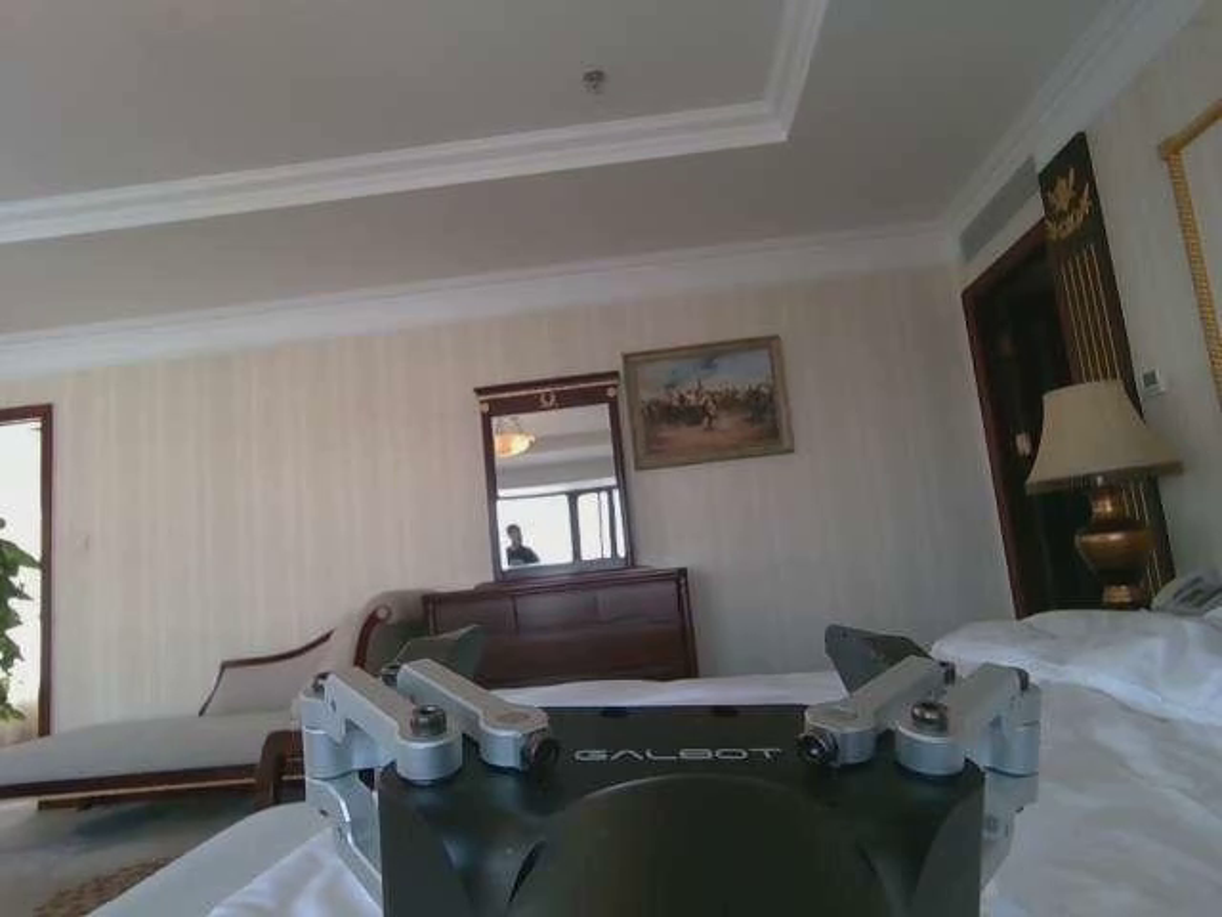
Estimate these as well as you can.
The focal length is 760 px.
[request] the painting at pixel (707, 402), width
a) 1.40 m
b) 0.80 m
[reply] b
[request] I want the one farther from the camera, the wooden dresser at pixel (617, 621) or the painting at pixel (707, 402).
a) the painting
b) the wooden dresser
[reply] a
